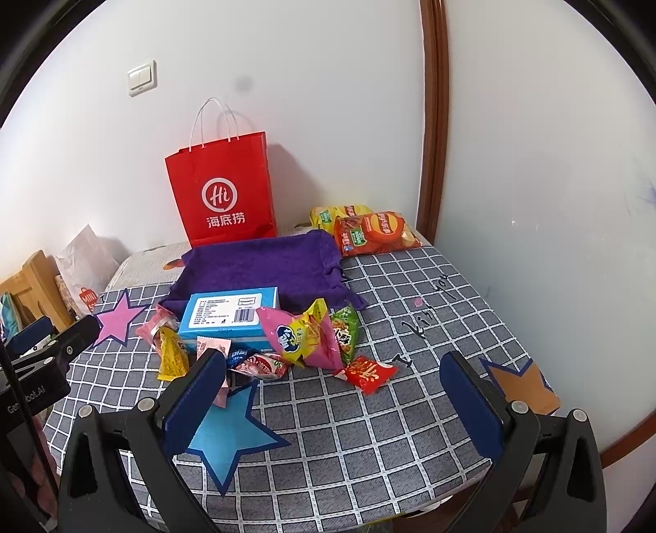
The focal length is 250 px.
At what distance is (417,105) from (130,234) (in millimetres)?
953

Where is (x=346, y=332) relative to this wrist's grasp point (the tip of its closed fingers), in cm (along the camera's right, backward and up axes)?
(1.8, -23.0, -4.0)

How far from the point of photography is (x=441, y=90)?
1.677 ft

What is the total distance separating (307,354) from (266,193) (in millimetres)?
379

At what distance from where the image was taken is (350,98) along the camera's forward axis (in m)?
0.539

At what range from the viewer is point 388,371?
0.305 meters

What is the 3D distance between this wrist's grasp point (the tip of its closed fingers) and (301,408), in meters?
0.210

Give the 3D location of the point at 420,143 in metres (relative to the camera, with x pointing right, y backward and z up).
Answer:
(0.263, -0.651, 0.409)

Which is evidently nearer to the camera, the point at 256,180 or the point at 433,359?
the point at 433,359

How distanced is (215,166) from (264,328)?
37.0 centimetres

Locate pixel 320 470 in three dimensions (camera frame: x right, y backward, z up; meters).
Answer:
(-0.014, -0.228, -0.218)

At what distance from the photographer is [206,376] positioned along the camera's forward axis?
0.288 ft

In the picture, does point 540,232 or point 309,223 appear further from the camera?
point 309,223

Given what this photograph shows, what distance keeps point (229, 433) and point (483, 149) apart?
0.748 metres

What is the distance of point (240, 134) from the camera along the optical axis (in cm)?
53.7

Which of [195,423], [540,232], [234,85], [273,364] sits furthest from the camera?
[234,85]

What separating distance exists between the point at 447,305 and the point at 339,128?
512mm

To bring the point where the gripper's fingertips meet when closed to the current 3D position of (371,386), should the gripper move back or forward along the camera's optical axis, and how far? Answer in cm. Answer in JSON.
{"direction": "forward", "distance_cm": 16.1}

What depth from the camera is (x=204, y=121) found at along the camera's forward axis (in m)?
0.488

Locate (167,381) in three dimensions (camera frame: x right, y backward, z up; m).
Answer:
(-0.257, -0.308, -0.158)

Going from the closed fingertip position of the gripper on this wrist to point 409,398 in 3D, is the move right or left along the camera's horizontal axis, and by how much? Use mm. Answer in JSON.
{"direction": "right", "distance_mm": 99}

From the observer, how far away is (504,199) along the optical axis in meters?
0.461

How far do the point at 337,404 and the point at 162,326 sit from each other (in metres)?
0.282

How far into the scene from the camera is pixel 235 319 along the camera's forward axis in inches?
13.54

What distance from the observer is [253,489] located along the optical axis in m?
0.201

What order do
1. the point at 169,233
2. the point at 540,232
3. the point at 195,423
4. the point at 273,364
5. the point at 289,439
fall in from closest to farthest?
the point at 195,423 < the point at 289,439 < the point at 273,364 < the point at 540,232 < the point at 169,233

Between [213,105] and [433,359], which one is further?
[213,105]
